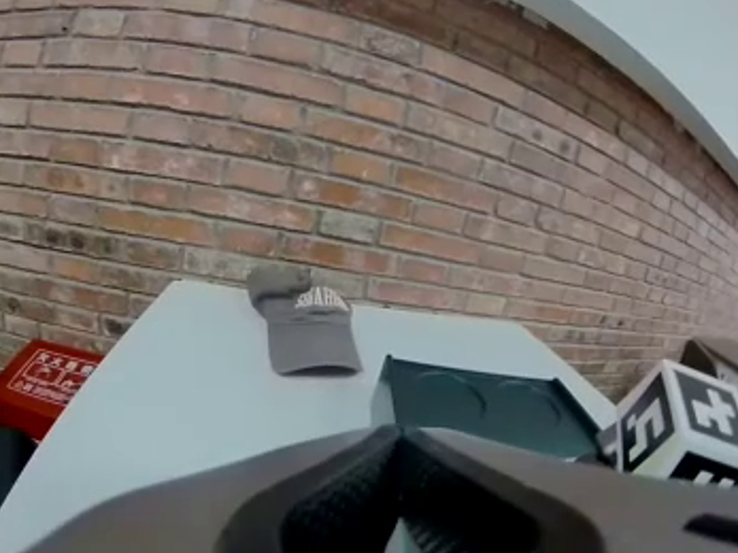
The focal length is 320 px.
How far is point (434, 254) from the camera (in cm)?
68.1
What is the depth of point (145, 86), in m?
0.430
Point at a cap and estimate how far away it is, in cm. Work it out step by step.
Location: (307, 317)
Opposite edges: (268, 327), (349, 311)
Span in the image = √((349 − 268)² + (327 − 311)²) = 83 px
True span ≈ 12.1 cm
Depth = focal length × true span / span in the image = 320 × 12.1 / 83 = 46.7 cm
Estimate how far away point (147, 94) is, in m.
0.436
